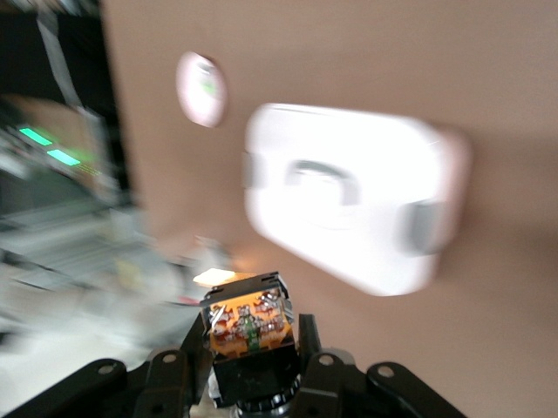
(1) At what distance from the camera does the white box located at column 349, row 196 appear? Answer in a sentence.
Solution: The camera is separated from the white box located at column 349, row 196 by 44.8 cm.
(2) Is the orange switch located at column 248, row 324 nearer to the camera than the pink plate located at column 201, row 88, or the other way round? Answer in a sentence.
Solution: Looking at the pink plate located at column 201, row 88 and the orange switch located at column 248, row 324, the camera sits closer to the orange switch.
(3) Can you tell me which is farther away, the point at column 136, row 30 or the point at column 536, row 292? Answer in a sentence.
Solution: In terms of distance to the camera, between the point at column 136, row 30 and the point at column 536, row 292 the larger belongs to the point at column 136, row 30.
